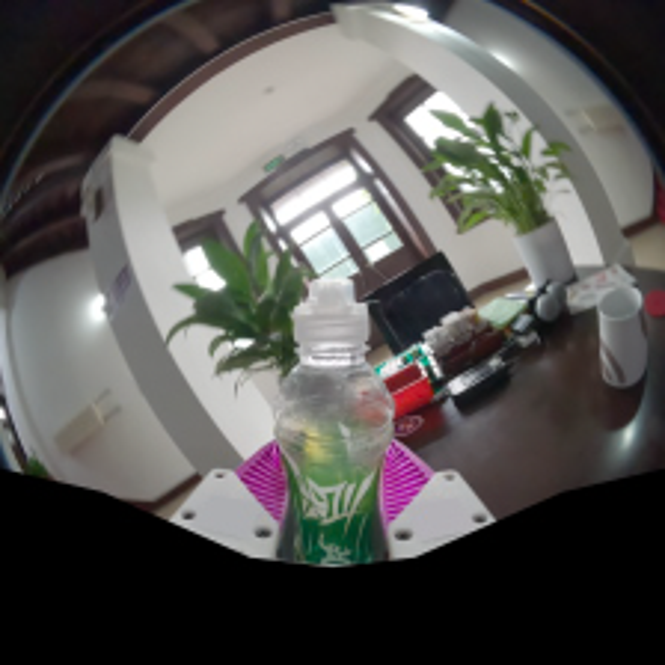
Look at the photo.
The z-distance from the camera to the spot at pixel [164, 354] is 1.07 meters.
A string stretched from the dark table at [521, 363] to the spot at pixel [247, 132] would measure 3.51 meters.
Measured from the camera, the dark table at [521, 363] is 0.35 meters away.
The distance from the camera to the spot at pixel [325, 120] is 2.86 meters.
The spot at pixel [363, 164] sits 3.18 meters from the camera.
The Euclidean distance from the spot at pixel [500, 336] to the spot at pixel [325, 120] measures 3.98 meters.
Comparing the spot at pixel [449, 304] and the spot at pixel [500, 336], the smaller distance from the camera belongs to the spot at pixel [500, 336].
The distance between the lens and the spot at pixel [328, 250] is 3.73 meters.
